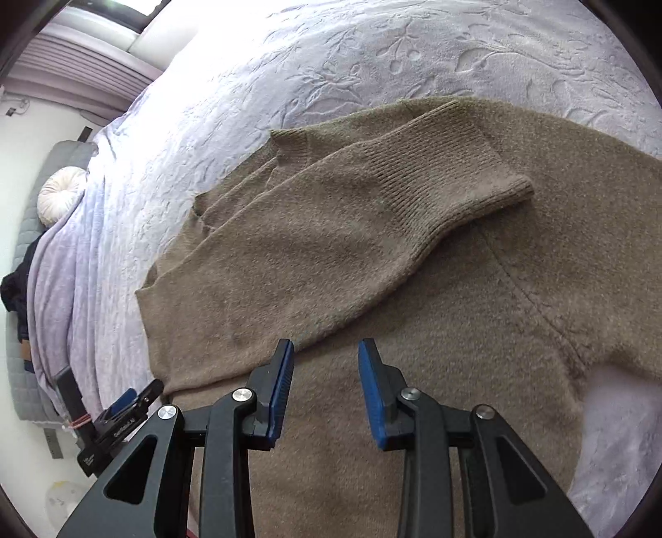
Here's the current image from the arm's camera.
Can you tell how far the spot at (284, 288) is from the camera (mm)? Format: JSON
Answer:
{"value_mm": 187}
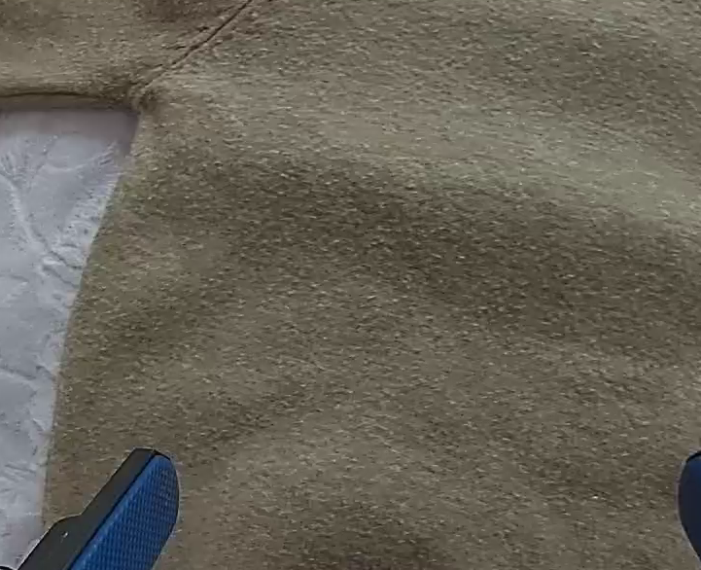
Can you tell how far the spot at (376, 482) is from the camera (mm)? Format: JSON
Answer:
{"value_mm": 177}
